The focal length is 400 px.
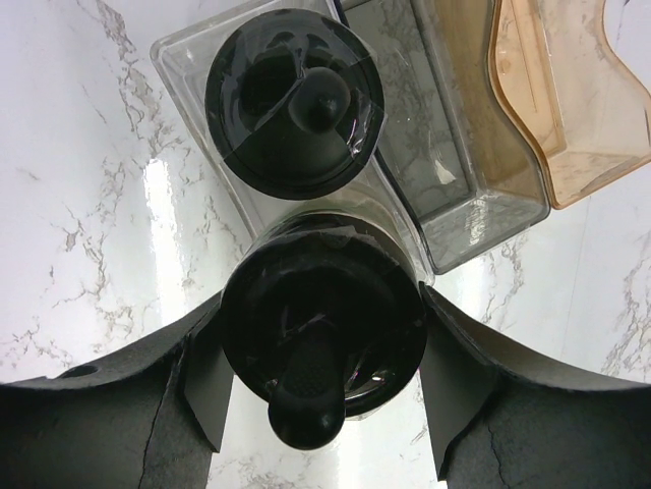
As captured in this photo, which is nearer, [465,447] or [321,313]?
[465,447]

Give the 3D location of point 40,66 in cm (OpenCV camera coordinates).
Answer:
(-15.2, -9.3, 20.5)

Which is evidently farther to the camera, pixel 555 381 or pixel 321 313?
pixel 321 313

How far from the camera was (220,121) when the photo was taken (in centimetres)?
12.9

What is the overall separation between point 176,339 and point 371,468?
0.956ft

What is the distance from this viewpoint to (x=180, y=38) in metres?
0.22

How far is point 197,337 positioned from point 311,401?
0.04 meters

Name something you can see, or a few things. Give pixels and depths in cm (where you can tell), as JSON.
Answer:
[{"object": "orange bin", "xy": [570, 113], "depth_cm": 29.0}, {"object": "black-lidded jar", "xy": [323, 326], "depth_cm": 11.0}, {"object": "clear bin", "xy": [175, 63]}, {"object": "grey bin", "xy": [448, 173], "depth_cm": 27.7}]

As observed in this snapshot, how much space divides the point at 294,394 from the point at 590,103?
1.047 ft

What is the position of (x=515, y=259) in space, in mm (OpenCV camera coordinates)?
(144, 10, 310)

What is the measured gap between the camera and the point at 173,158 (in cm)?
23.2

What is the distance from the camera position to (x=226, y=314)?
11.7cm

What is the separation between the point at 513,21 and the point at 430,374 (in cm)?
25.2

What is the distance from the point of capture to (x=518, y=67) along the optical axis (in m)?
0.27

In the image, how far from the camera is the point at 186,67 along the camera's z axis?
222 mm

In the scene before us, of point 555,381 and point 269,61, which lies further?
point 269,61

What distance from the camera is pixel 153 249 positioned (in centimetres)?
24.2

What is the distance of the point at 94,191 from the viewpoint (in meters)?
0.23
